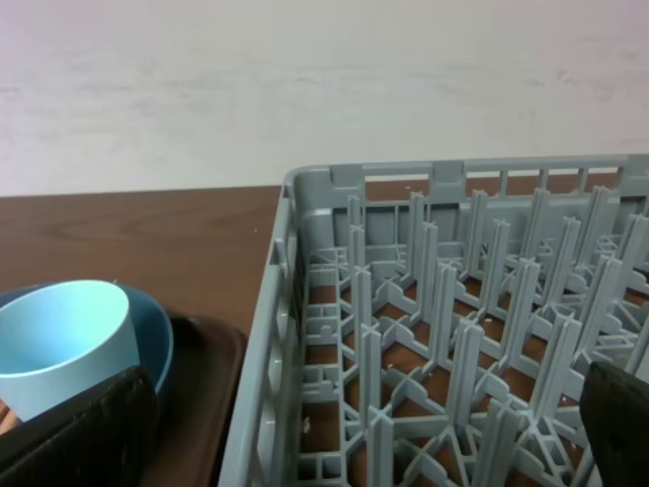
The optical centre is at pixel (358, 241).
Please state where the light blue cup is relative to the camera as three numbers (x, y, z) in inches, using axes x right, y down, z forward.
(-7.4, 2.5, 10.6)

